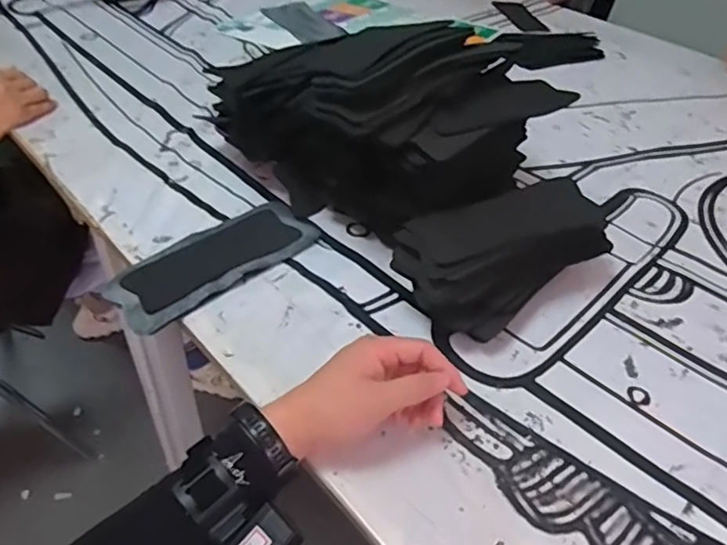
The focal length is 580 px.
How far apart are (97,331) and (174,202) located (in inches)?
41.06

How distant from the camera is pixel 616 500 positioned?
456mm

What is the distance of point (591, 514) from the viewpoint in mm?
446

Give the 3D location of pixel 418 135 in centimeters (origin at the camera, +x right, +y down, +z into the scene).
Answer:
(5.3, -13.1, 54.9)

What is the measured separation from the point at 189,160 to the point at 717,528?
0.719 m

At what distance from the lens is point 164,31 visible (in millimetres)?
1177

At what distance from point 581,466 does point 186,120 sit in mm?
723

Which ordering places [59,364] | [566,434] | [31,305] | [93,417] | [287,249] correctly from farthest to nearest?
1. [59,364]
2. [93,417]
3. [31,305]
4. [287,249]
5. [566,434]

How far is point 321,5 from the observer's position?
4.374ft

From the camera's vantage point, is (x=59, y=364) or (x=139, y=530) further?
(x=59, y=364)

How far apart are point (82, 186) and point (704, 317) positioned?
759 millimetres

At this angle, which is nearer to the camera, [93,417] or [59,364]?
[93,417]

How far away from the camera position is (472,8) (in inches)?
55.98

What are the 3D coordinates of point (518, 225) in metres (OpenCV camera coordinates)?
(0.150, -0.045, 0.560)

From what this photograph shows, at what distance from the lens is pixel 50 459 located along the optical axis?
1335 millimetres

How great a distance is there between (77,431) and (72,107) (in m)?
0.816

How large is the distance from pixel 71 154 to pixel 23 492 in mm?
888

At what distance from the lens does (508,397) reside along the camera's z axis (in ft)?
1.702

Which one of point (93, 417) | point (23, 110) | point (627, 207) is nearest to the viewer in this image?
point (627, 207)

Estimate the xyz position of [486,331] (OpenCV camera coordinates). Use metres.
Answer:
(0.118, 0.057, 0.553)

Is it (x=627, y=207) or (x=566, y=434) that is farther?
(x=627, y=207)

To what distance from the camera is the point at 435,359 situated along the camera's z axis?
1.549 feet

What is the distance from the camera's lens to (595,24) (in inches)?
55.33
